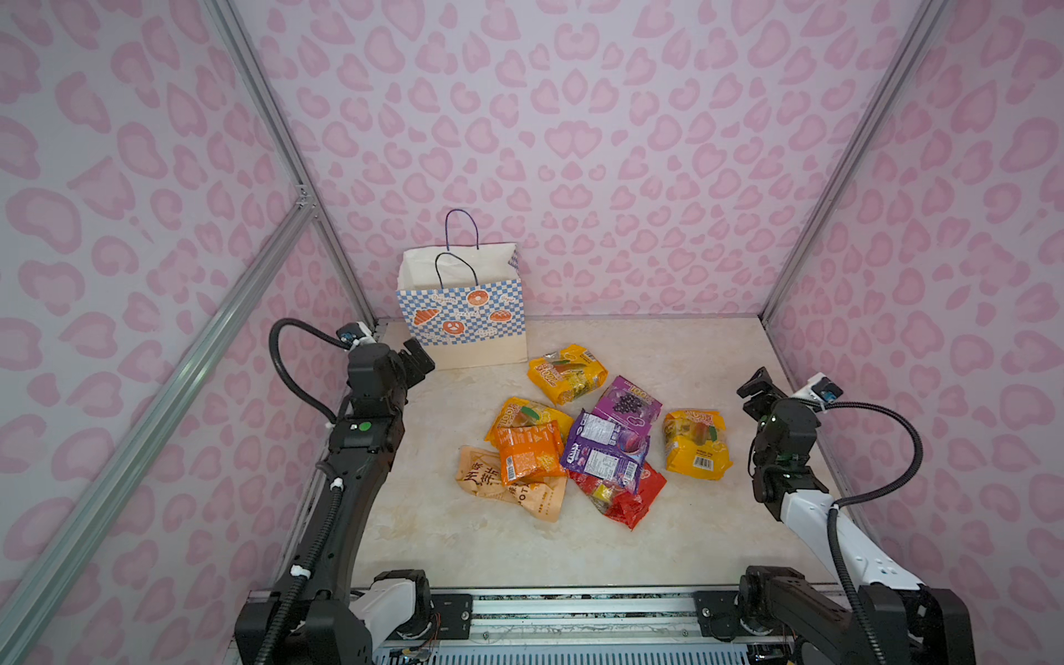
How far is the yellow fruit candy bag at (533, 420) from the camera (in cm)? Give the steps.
Actual size ~ 18.3 cm
Opposite edges: (494, 420), (572, 420)
Size in the image = 572 - 494 = 78 px
Focal length ~ 410 px
Depth = focal length * actual size / size in the image = 410 * 18.3 / 78 = 96.2 cm
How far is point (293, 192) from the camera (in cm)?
90.6
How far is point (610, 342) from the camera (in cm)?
118.9
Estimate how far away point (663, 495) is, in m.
0.88
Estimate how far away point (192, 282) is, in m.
0.66
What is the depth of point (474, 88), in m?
0.81
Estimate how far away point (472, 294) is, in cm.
92.3
